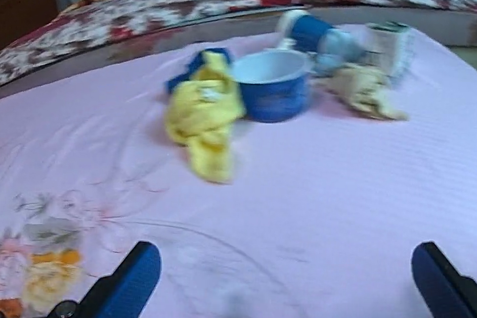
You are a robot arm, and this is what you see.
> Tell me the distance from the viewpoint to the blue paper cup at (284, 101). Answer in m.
0.292
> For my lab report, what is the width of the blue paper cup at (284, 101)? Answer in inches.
2.6
